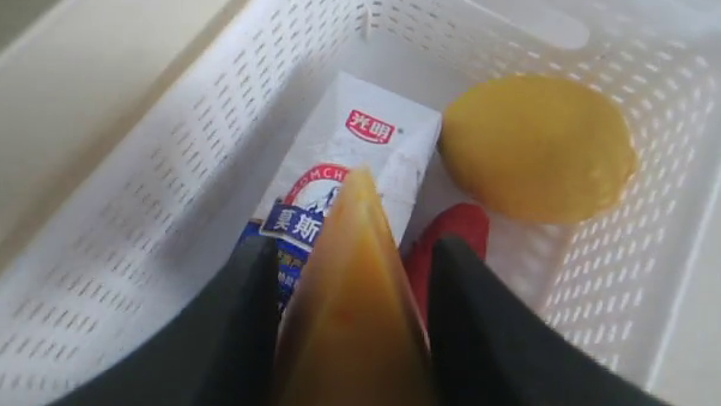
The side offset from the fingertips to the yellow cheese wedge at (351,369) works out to 0.002 m to the left.
